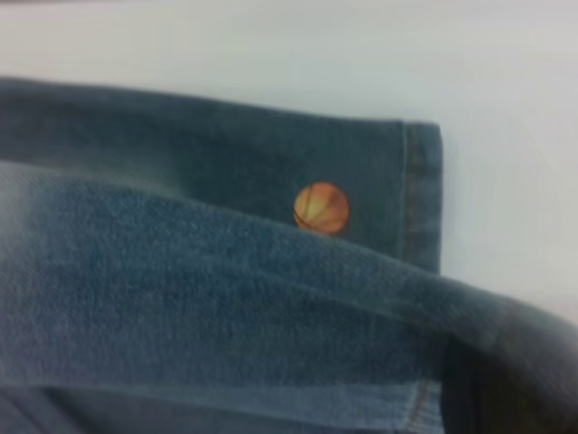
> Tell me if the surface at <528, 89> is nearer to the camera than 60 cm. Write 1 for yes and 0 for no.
1
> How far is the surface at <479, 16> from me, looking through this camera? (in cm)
Around 30.9 cm.
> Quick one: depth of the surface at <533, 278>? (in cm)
Around 26.2 cm.
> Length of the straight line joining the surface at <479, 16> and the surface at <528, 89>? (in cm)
Around 5.2 cm.
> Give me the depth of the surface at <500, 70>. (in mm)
Around 297 mm.
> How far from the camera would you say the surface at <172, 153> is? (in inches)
Around 12.3 in.
